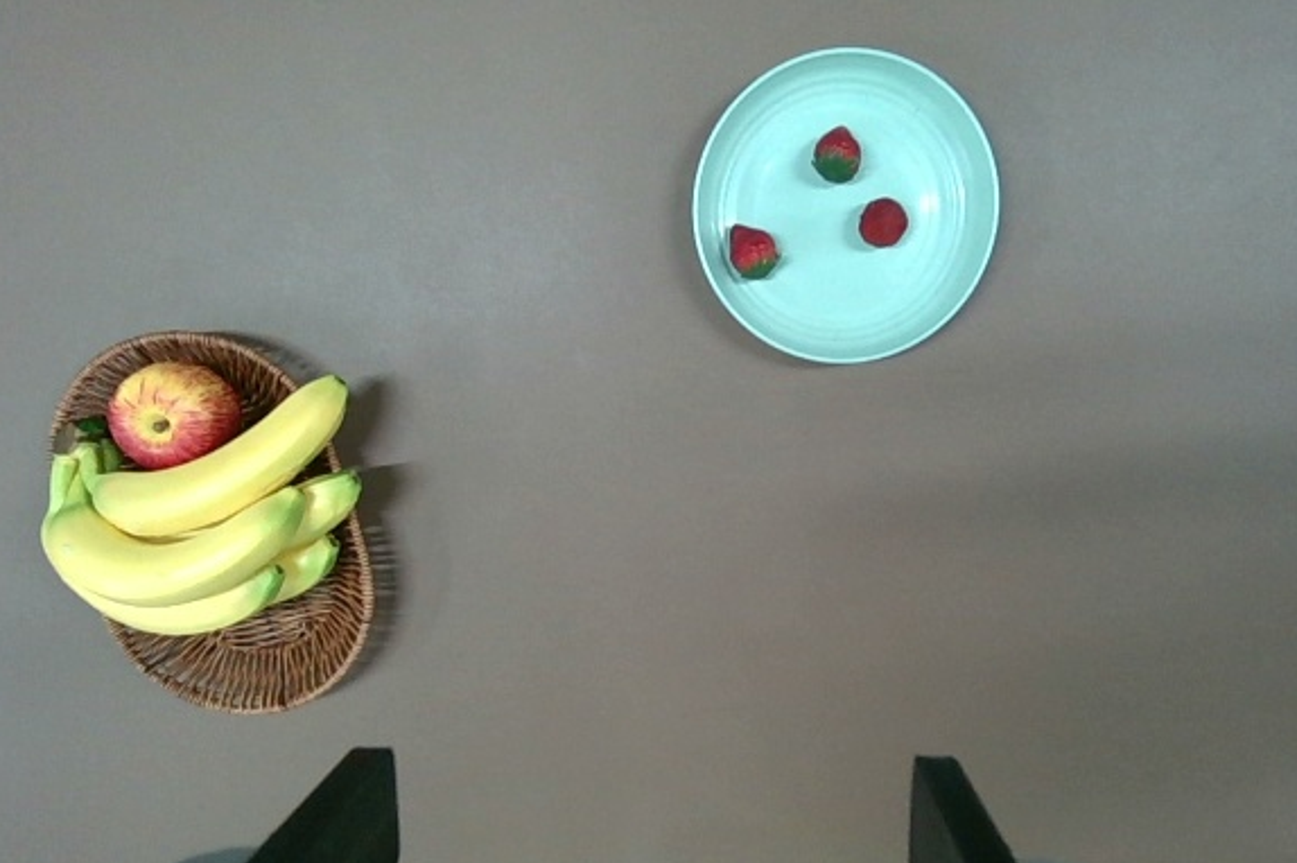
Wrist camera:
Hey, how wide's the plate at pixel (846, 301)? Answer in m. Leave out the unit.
0.198
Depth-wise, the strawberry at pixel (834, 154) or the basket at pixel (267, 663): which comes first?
strawberry
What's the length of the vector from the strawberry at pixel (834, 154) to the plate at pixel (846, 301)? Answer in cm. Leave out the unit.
9.7
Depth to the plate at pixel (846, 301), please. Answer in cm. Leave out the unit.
59.8
